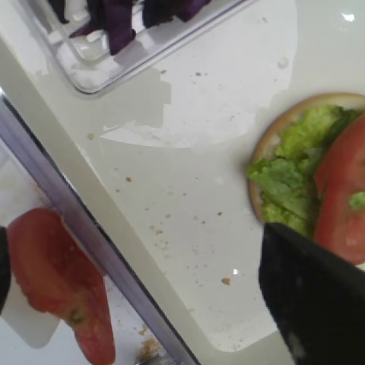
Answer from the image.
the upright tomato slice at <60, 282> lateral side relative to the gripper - left
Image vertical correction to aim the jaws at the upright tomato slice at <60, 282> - down
